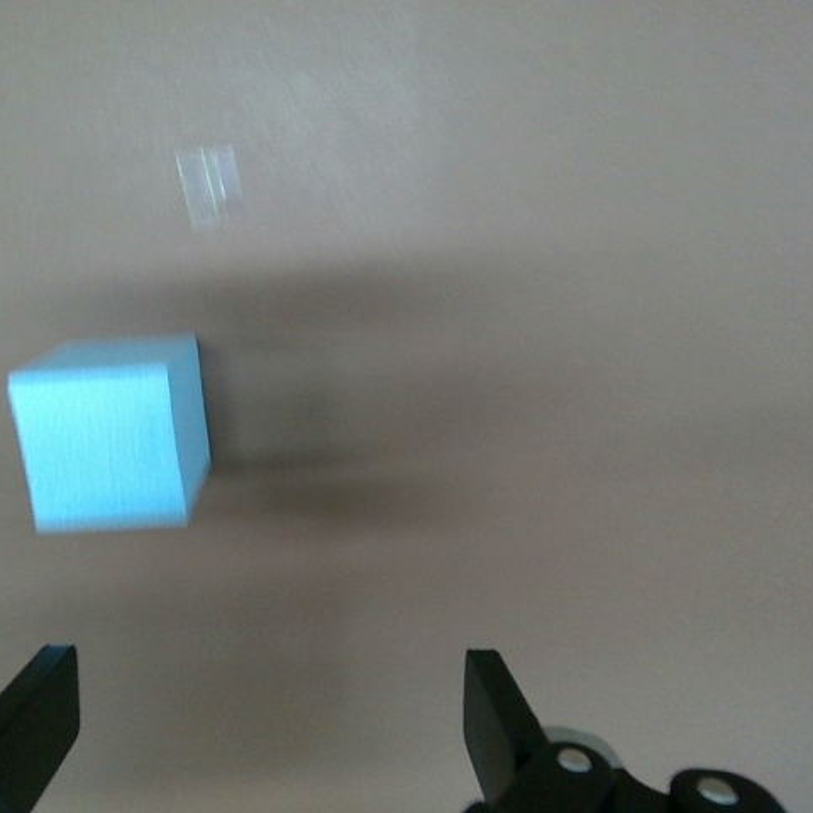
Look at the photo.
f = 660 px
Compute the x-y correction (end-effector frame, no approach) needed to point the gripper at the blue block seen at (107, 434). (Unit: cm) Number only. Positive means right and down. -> -6.0, -5.0
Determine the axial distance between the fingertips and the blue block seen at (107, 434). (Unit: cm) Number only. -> 6.1
